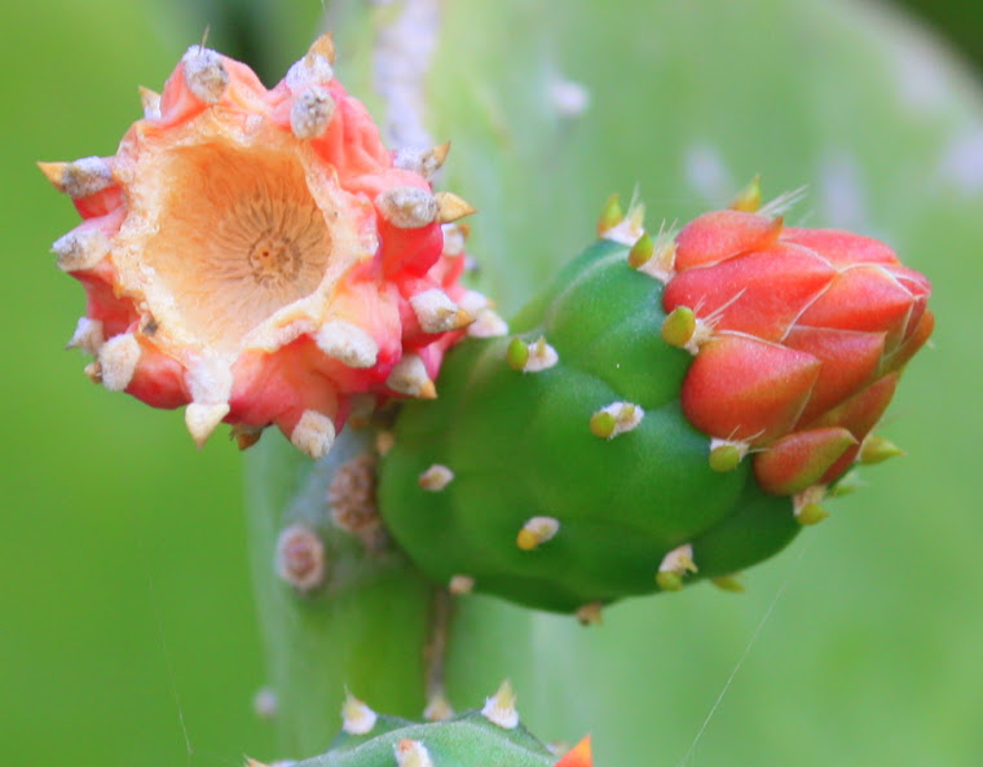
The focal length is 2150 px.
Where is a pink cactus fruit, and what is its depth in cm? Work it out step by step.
Pixel: (265, 254)
Endpoints: (40, 164), (459, 335)
Size in pixels = √((459 − 40)² + (335 − 164)²) = 453 px
Real size ≈ 4.0 cm
Distance = focal length × real size / size in pixels = 2150 × 4.0 / 453 = 19.0 cm
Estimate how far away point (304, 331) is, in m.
0.186
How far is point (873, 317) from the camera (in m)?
0.195
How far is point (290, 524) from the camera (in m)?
0.249
